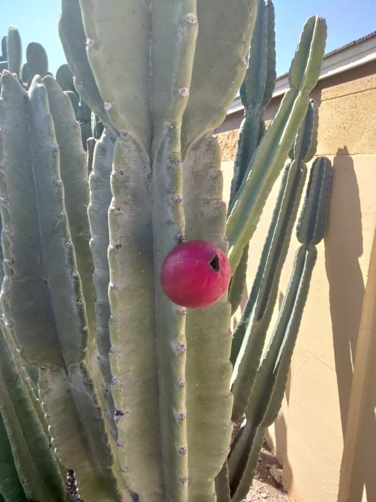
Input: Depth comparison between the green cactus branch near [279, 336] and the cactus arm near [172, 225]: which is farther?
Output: green cactus branch
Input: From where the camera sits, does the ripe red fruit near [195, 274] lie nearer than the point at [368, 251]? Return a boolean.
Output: True
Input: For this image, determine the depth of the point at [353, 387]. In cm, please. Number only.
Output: 92.4
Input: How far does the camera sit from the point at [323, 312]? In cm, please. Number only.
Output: 101.2
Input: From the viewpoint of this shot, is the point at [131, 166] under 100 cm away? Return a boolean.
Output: True
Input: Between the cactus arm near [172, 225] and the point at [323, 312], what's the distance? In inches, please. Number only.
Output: 21.4
